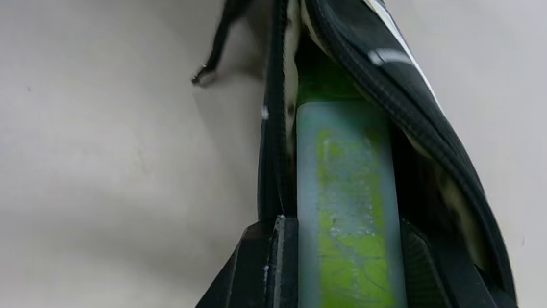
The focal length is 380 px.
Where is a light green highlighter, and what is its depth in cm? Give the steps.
Position in the image: (352, 244)
Edges: (299, 240), (399, 235)
Apparent size = √((399 − 299)² + (240 − 235)²) = 100 px
Physical size ≈ 2.2 cm
Depth = focal length × physical size ÷ apparent size = 380 × 2.2 ÷ 100 = 8.4 cm
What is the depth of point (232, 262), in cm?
7.4
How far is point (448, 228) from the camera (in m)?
0.085
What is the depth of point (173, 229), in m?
0.135
